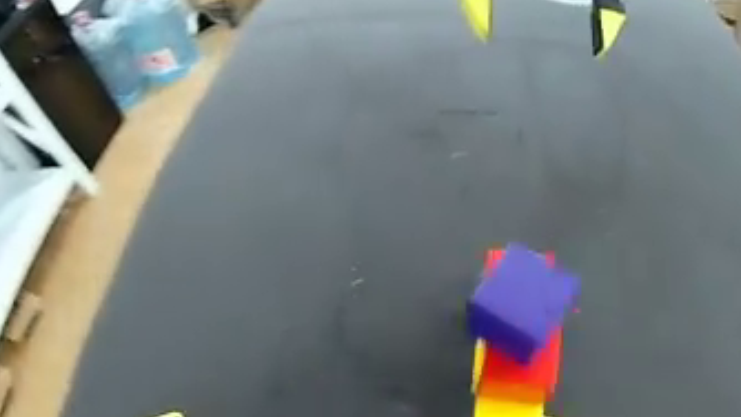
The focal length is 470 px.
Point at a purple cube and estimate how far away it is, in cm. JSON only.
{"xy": [522, 298], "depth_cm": 15.6}
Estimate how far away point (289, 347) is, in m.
0.322
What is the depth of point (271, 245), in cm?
37.1
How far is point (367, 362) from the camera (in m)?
0.307
